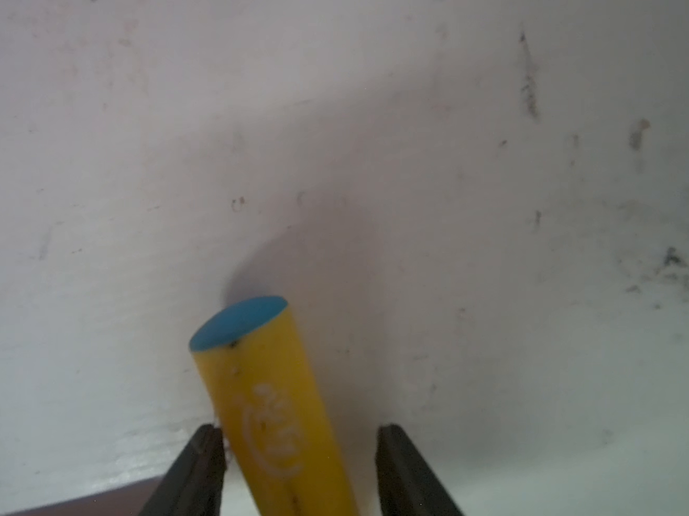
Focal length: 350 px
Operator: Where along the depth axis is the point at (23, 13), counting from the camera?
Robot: 80 millimetres
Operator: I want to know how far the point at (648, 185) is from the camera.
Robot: 107 millimetres
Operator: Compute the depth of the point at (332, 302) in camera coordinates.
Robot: 101 millimetres
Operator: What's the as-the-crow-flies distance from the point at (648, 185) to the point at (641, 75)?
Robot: 28 millimetres
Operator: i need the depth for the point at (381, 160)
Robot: 97 millimetres
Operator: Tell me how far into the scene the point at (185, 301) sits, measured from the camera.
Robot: 95 millimetres
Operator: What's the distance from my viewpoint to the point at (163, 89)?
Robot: 86 millimetres
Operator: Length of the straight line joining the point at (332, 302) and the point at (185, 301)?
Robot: 41 millimetres
